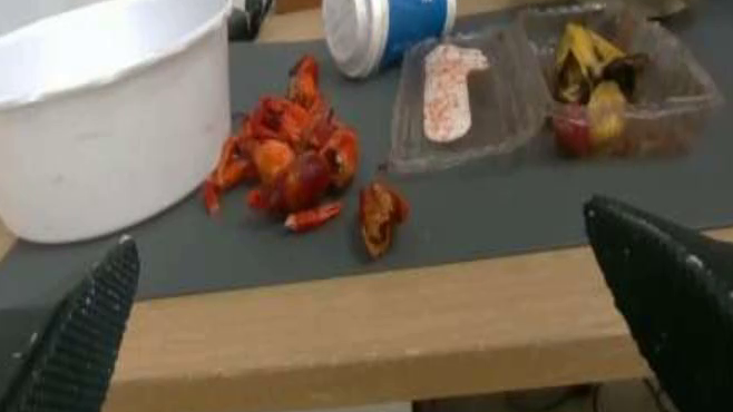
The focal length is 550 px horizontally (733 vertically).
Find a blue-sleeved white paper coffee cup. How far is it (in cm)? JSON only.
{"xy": [384, 7], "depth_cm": 48.4}
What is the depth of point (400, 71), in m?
0.52
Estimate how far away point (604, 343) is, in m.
0.24
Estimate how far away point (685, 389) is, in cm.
8.9
